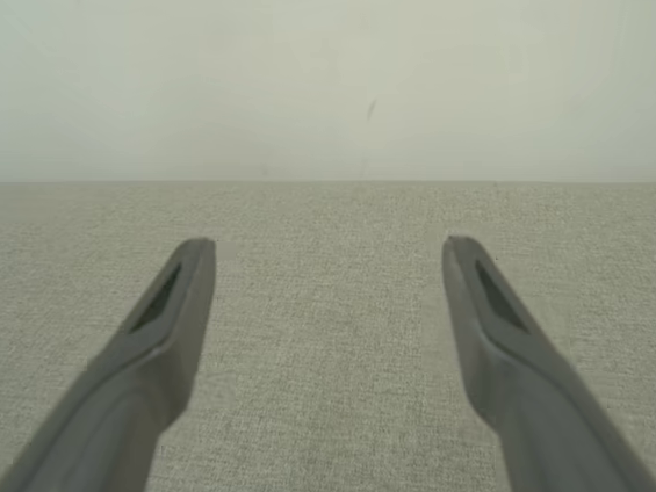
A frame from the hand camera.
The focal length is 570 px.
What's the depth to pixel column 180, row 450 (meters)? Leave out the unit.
0.223
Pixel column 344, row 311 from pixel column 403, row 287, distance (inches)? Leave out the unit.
1.3
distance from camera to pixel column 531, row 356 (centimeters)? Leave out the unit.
8.3
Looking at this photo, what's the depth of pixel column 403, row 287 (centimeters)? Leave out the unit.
28.8
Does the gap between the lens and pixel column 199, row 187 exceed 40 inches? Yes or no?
No
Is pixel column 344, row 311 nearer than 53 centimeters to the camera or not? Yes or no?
Yes
